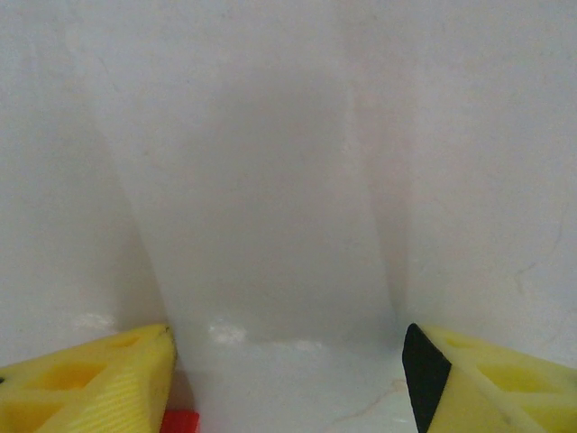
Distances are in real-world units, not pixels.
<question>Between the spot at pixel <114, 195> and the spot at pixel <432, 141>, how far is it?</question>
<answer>Approx. 3.0in.</answer>
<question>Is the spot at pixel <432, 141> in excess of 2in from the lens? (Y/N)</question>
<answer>Y.</answer>
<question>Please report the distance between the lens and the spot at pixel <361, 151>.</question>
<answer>Approx. 3.3in.</answer>
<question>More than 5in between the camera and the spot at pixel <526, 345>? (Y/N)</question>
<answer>N.</answer>
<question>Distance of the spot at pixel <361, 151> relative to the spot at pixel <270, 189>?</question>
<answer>Approx. 0.9in.</answer>
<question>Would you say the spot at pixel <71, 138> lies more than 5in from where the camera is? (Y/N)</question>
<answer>N.</answer>
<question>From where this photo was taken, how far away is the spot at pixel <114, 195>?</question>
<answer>Approx. 3.3in.</answer>
